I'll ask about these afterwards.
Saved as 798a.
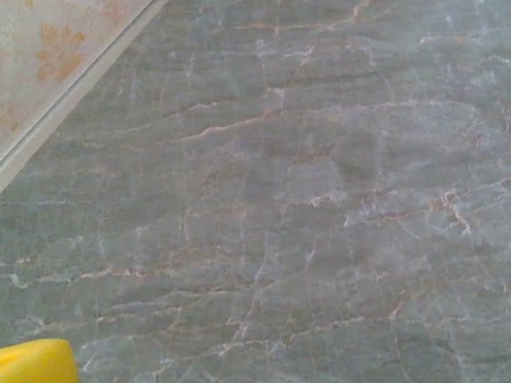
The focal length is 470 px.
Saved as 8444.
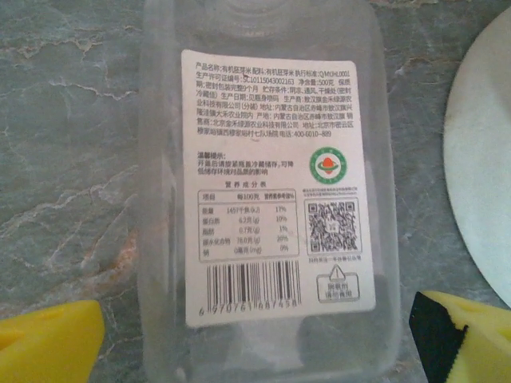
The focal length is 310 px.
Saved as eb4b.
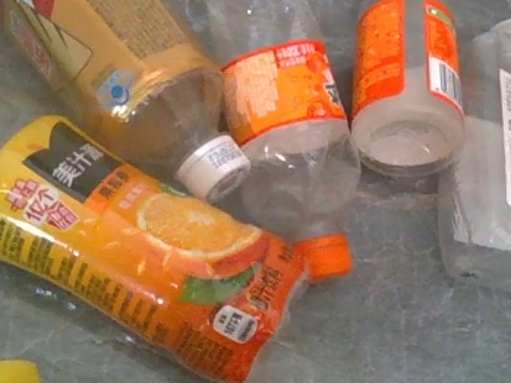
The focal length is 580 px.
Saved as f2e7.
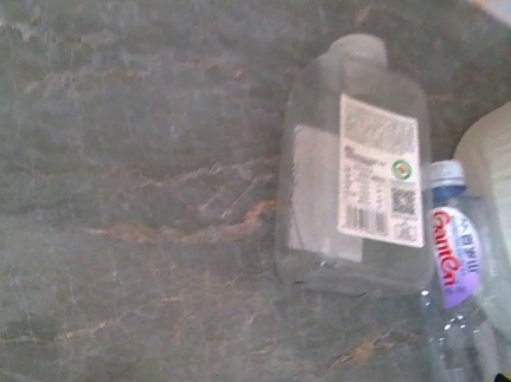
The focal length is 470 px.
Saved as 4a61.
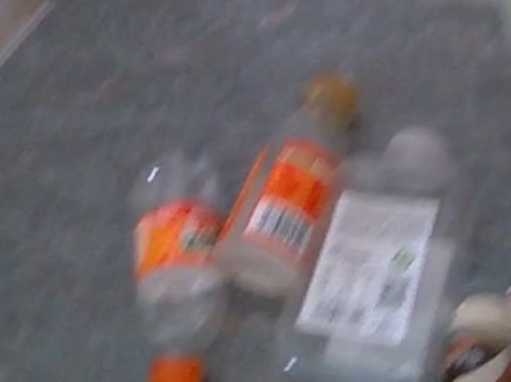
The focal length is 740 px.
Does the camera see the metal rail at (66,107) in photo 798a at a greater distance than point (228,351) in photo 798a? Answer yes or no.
yes
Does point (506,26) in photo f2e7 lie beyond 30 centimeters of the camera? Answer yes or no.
yes
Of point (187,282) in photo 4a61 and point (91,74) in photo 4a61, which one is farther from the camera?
point (91,74) in photo 4a61
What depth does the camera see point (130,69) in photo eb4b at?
24.7 centimeters
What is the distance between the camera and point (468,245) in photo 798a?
17.6 centimeters
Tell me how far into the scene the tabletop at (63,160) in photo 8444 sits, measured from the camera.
13.6 centimeters
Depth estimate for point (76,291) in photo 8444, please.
13.3 centimeters
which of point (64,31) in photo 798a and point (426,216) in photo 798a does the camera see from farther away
point (64,31) in photo 798a
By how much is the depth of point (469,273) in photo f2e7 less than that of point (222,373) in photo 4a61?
18.6 centimeters
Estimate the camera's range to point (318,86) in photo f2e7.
27.0 centimeters
